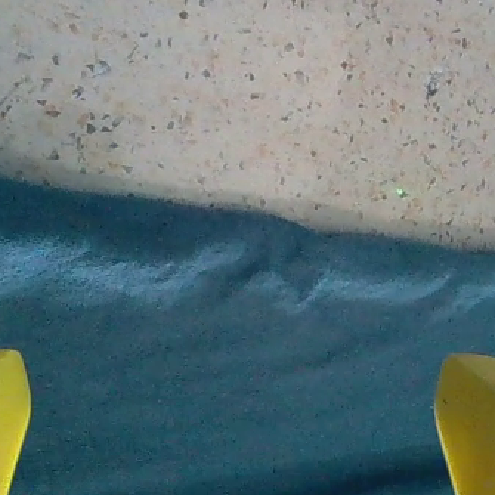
* **the fabric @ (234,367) distance from fingertips (millimetres):** 94
